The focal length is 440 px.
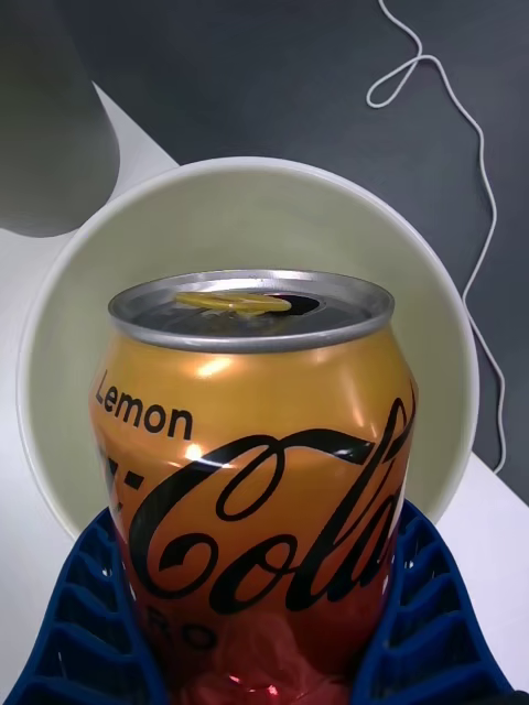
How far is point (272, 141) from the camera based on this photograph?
112.5cm

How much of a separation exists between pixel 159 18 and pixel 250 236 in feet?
3.998

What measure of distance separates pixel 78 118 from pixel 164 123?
0.893 m

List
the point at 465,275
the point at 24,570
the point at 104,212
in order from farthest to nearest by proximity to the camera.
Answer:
the point at 465,275, the point at 24,570, the point at 104,212

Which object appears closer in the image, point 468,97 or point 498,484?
point 498,484

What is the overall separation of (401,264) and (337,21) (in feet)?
4.179

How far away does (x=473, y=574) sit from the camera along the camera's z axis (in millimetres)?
415

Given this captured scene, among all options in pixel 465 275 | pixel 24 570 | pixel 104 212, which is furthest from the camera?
pixel 465 275

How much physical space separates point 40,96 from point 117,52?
1.070 m

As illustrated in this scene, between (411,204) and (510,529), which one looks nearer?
(510,529)

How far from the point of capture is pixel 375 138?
1.128 m

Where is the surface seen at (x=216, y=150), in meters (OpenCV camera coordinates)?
(-0.113, -0.535, 1.120)

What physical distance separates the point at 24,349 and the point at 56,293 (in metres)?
0.030

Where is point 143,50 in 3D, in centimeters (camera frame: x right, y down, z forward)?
(-30.4, -80.0, 111.9)

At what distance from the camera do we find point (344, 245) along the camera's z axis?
9.00 inches

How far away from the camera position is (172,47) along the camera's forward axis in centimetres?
112.2

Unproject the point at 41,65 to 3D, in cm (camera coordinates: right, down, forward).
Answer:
(-13.7, -18.2, 26.8)

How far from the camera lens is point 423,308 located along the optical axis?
20.5 cm

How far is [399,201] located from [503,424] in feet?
2.074

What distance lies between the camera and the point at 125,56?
1.116m

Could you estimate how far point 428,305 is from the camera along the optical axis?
20.2 centimetres

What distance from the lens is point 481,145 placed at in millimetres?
1121
